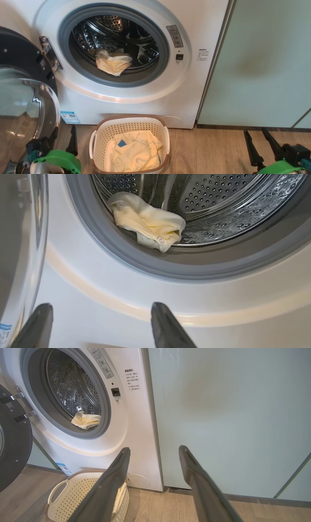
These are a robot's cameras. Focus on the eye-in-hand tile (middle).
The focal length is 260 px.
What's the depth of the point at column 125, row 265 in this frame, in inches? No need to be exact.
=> 15 inches.
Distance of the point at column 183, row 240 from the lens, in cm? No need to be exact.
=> 46 centimetres.
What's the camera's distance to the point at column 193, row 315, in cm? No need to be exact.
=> 43 centimetres.
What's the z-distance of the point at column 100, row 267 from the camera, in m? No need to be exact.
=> 0.38 metres.
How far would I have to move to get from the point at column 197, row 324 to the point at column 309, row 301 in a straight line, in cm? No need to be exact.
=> 15 centimetres.
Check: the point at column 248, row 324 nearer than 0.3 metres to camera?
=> Nope.
